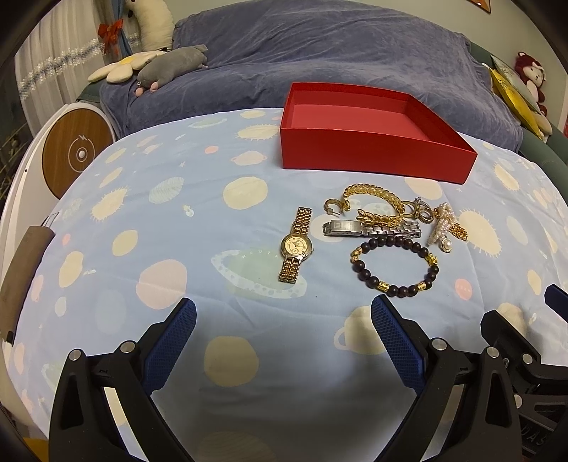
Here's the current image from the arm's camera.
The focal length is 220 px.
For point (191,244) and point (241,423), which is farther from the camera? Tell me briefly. Given point (191,244) and point (241,423), the farther one from the lens is point (191,244).
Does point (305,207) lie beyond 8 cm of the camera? Yep
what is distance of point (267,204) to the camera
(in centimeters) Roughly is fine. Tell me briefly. Looking through the camera, point (267,204) is about 20 cm away.
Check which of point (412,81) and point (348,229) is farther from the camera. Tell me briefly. Between point (412,81) and point (348,229), the one lying at greater depth is point (412,81).
